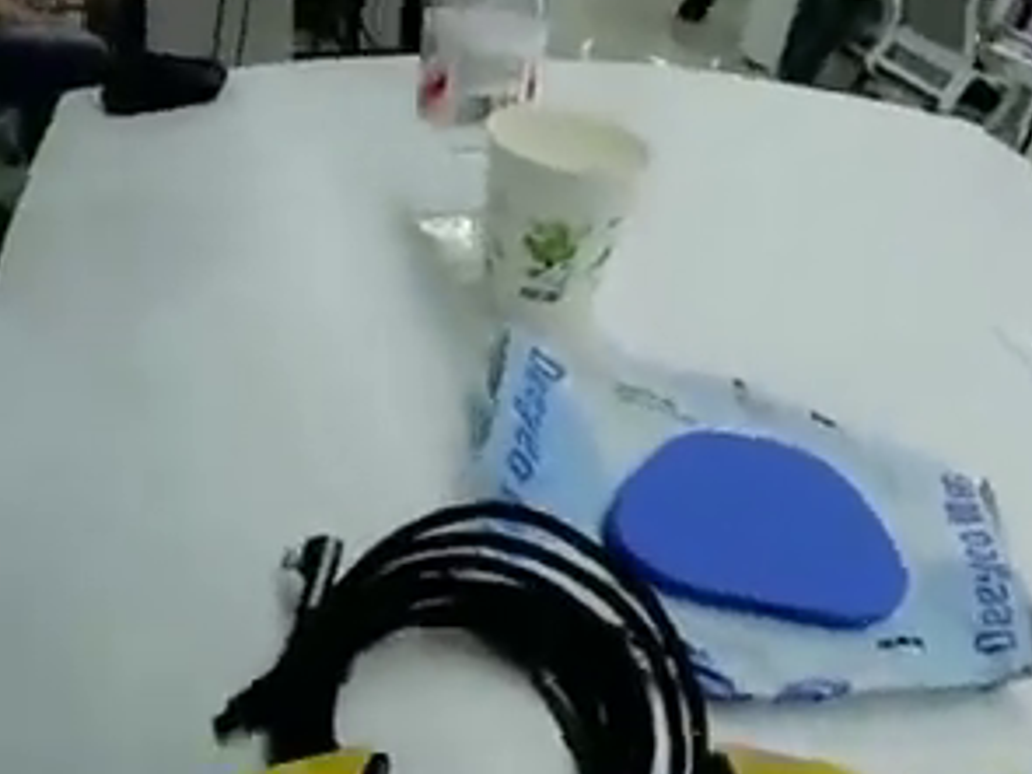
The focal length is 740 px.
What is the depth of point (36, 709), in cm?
16.5
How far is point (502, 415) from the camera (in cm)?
24.7
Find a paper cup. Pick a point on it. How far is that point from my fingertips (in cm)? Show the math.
Where the fingertips would meet: pixel (607, 743), depth: about 12.8 cm
Paper cup: pixel (568, 173), depth: about 27.1 cm
Forward = object depth - fingertip depth = 27.1 - 12.8 = 14.3 cm
Right of the fingertips: about -0.3 cm
Down from the fingertips: about -15.8 cm
Total distance = sqrt(forward^2 + right^2 + down^2) = sqrt(14.3^2 + (-0.3)^2 + (-15.8)^2) = 21.3 cm
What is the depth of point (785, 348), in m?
0.357
